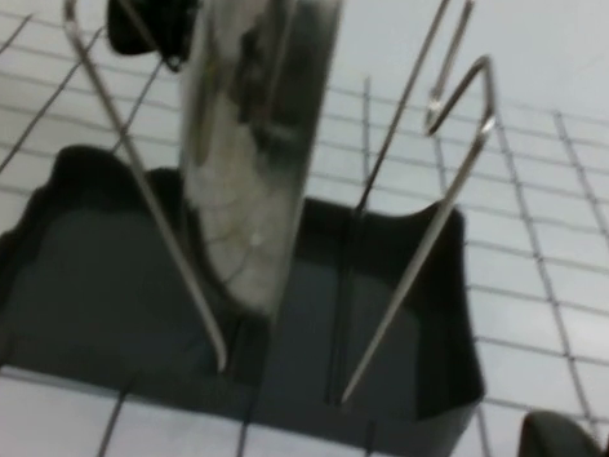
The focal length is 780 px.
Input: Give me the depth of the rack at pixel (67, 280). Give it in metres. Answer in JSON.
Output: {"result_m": 0.35}
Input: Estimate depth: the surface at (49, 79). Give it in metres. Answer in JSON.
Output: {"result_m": 0.49}
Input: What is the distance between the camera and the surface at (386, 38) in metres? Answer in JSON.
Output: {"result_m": 0.55}
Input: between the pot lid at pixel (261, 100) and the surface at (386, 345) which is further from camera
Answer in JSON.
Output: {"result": "surface at (386, 345)"}
